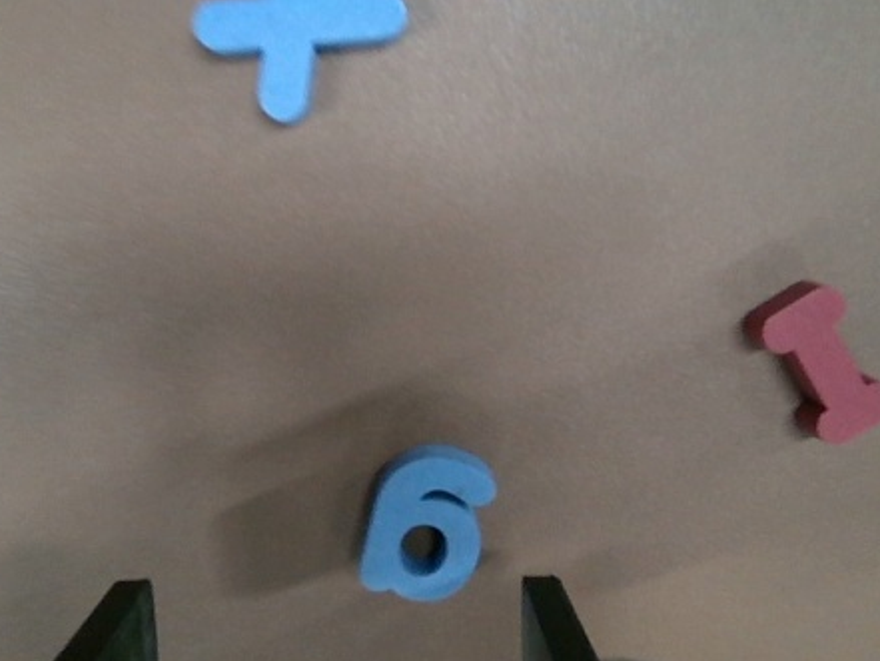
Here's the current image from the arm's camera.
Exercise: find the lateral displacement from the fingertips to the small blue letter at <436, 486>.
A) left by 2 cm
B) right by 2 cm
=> B
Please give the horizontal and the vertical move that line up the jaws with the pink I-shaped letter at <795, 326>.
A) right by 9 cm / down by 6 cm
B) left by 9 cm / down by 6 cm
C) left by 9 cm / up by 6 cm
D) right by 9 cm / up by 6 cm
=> D
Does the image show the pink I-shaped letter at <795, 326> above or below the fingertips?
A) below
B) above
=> B
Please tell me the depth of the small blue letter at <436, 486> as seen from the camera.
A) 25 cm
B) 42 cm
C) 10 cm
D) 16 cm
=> D
